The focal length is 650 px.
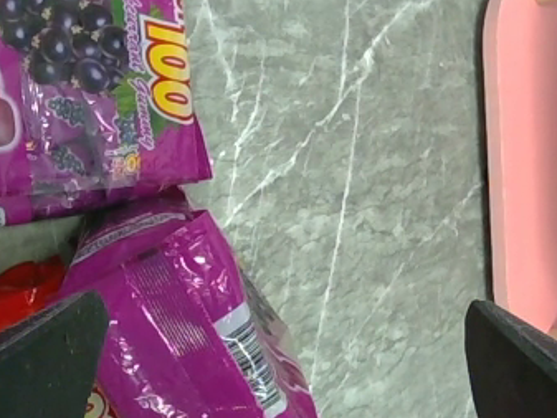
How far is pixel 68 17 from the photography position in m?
0.29

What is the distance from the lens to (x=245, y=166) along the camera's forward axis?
428mm

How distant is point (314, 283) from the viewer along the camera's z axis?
1.537 ft

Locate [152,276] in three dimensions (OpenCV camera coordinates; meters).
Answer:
(-0.046, 0.025, 0.237)

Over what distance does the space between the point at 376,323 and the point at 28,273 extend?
0.29m

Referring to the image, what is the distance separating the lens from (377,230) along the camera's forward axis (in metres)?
0.52

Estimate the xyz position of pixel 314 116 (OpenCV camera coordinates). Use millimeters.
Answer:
(27, -67, 472)

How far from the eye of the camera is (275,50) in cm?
44.7

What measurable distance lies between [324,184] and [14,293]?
0.25 m

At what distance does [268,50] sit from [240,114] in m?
0.05

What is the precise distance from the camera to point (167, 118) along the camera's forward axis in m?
0.32

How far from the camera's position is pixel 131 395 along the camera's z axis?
245mm

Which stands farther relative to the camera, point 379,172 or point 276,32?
point 379,172

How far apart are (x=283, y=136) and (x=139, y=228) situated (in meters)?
0.20

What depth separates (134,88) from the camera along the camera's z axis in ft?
1.01

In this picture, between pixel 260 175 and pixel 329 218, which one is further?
pixel 329 218

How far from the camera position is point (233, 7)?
1.391 ft

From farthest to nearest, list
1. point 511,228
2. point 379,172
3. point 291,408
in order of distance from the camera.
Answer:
point 511,228 > point 379,172 > point 291,408

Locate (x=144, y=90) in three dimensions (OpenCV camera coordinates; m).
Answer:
(-0.063, -0.056, 0.311)

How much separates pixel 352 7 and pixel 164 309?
341 millimetres

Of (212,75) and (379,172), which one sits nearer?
(212,75)

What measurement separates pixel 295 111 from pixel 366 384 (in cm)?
21.9

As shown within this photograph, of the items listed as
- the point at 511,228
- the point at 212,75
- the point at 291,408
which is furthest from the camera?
the point at 511,228
